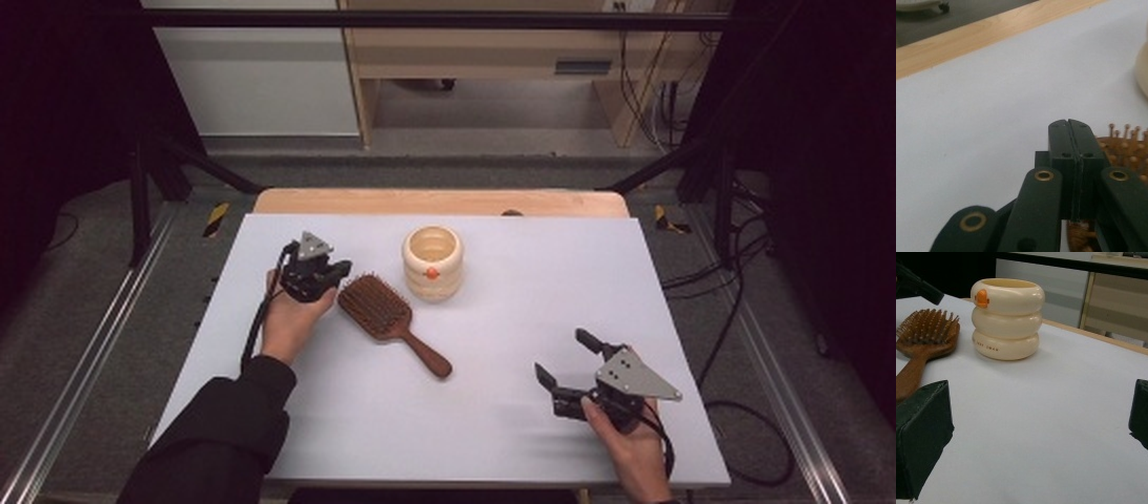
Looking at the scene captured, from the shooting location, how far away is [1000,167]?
0.164 m

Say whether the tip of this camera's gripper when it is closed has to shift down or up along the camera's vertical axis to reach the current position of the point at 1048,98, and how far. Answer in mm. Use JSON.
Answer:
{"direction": "up", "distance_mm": 32}

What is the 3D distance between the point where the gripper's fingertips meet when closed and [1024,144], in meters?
0.063

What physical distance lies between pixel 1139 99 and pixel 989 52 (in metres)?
0.158

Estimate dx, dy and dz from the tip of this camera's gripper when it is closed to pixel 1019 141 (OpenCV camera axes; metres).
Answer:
(-0.022, 0.004, 0.063)

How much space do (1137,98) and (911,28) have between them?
67.42 inches

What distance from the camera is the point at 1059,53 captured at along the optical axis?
233mm

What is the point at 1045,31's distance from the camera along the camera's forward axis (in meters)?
0.262

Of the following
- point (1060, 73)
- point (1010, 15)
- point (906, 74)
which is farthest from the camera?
point (1010, 15)

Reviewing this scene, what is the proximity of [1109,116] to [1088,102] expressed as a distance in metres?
0.022

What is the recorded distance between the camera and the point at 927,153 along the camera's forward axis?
0.179m

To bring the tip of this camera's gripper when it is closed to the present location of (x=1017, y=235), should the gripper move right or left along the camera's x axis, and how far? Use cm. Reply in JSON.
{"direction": "left", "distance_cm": 2.1}

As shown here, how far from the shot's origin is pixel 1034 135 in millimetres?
176

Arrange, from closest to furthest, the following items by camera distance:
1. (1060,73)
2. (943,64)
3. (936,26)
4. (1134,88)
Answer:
(1134,88) < (1060,73) < (943,64) < (936,26)

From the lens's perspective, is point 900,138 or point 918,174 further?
point 900,138

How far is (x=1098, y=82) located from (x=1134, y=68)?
0.040 m

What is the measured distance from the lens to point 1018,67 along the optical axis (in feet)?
0.744

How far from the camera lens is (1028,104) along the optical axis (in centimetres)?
19.6

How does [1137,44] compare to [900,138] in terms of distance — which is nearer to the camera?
[900,138]

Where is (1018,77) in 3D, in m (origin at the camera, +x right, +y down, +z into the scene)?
(-0.003, -0.047, 0.219)

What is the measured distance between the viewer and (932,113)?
0.204 metres

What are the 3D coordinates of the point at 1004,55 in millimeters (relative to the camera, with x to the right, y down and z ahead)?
(-18, -74, 242)

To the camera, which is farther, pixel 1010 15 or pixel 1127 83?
pixel 1010 15

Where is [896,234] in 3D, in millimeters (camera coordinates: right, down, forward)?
(-76, 66, 146)

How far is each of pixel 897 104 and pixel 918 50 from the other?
11.6 centimetres

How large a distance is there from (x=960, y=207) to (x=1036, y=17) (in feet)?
0.863

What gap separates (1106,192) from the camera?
0.064m
